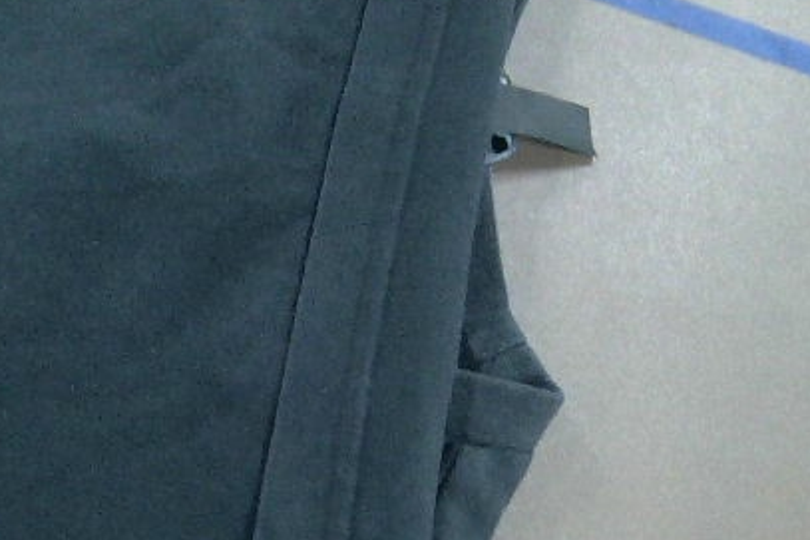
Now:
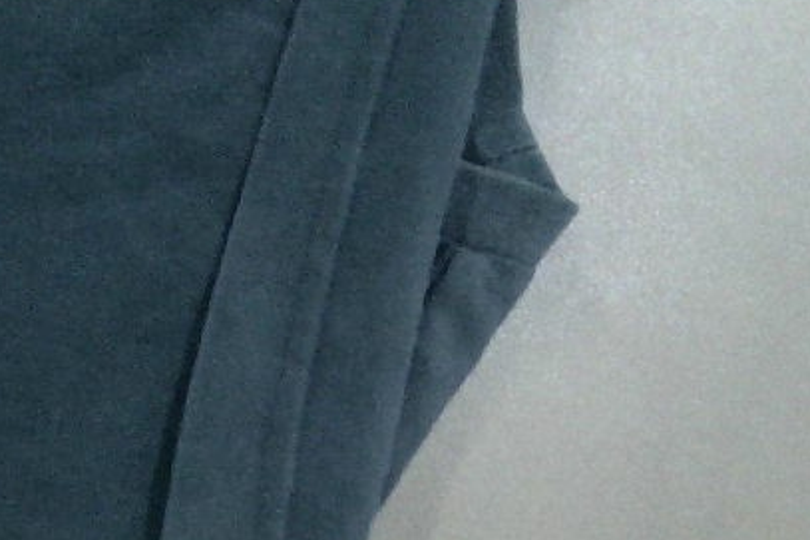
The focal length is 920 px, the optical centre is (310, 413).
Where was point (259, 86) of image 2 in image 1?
[281, 327]
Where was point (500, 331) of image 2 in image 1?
[510, 507]
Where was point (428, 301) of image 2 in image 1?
[440, 496]
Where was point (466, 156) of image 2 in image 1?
[462, 364]
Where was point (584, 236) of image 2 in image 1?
[578, 409]
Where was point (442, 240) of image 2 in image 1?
[448, 440]
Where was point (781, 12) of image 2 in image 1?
[741, 177]
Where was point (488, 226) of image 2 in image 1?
[486, 423]
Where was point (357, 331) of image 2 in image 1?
[381, 528]
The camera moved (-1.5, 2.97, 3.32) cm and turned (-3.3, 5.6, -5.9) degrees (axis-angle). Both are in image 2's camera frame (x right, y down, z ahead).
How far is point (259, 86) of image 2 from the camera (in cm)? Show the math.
Same point in image 1: (281, 327)
Lens distortion: small
With the camera's turn undone = (281, 327) rotated by (3.3, -5.6, 5.9) degrees = (202, 265)
Disparity in y = 265 - 86 = 179 px
Pixels from centre = 265 - 413 = -148 px
Depth = (focal length * move down - pixels from centre * move ahead) / disparity = (920 * 2.97 - (-148) * 3.32) / 179 = (2732.4 - (-491.36)) / 179 = 3223.76 / 179 = 18.0 cm
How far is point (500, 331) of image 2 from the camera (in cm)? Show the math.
Same point in image 1: (510, 507)
Lens distortion: small
With the camera's turn undone = (510, 507) rotated by (3.3, -5.6, 5.9) degrees = (409, 468)
Disparity in y = 468 - 331 = 137 px
Pixels from centre = 468 - 413 = 55 px
Depth = (focal length * move down - pixels from centre * move ahead) / disparity = (920 * 2.97 - 55 * 3.32) / 137 = (2732.4 - 182.6) / 137 = 2549.8 / 137 = 18.6 cm
